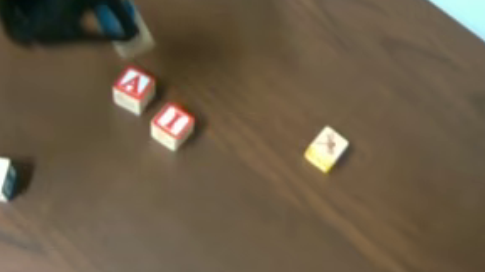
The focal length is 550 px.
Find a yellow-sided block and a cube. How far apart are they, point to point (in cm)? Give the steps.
Yellow-sided block: pixel (324, 153), depth ≈ 55.4 cm
Cube: pixel (175, 123), depth ≈ 52.2 cm
Offset in the image plane ≈ 14.6 cm
Depth offset = 55.4 − 52.2 = 3.2 cm
Distance = √(offset in the image plane² + depth offset²) = √(14.6² + 3.2²) = 14.9 cm
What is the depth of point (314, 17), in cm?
66.2
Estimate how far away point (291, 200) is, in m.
0.553
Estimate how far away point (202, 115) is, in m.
0.567
